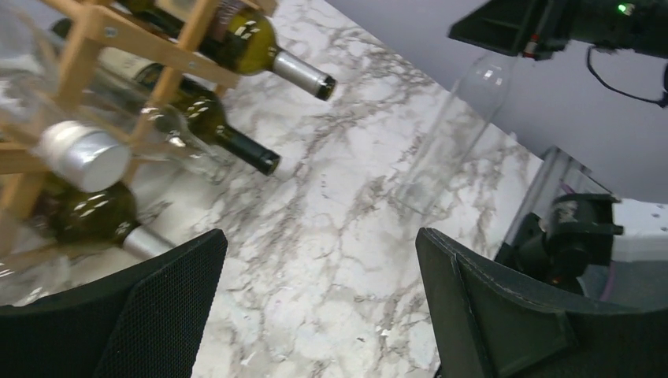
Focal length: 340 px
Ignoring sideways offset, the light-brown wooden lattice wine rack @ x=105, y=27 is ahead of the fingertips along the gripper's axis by 6 inches.
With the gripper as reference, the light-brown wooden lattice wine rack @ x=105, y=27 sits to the left.
